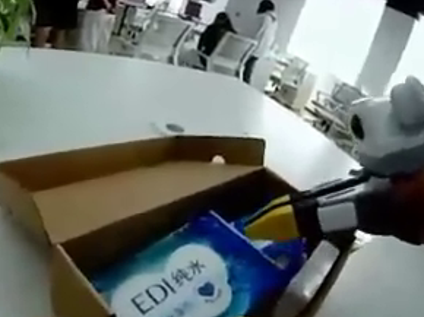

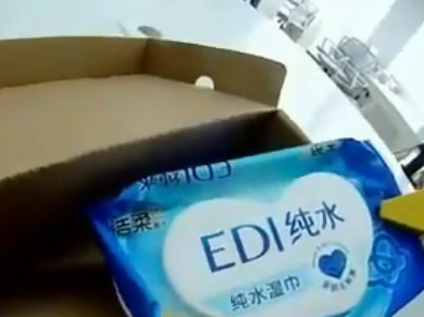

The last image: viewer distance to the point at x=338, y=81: 386 cm.
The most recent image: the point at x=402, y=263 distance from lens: 14 cm.
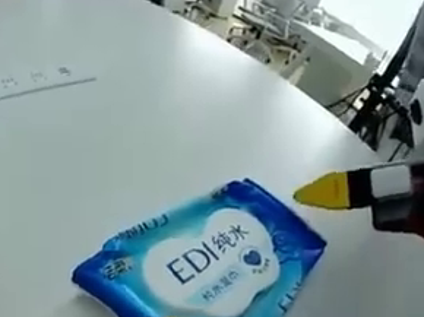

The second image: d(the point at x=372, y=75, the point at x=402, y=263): 453 cm.
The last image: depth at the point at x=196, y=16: 405 cm.
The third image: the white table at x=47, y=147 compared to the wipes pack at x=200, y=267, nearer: The wipes pack.
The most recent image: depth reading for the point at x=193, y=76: 52 cm.
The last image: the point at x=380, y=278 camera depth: 32 cm.
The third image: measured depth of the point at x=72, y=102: 34 cm.
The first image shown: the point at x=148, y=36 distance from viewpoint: 253 cm.
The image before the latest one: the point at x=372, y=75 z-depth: 389 cm.
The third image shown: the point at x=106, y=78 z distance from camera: 41 cm.
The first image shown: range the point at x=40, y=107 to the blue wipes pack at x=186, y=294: 46 cm.
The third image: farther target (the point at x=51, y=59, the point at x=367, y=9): The point at x=367, y=9.
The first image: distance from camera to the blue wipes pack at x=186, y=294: 24 cm.
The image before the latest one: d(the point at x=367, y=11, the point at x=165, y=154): 548 cm.
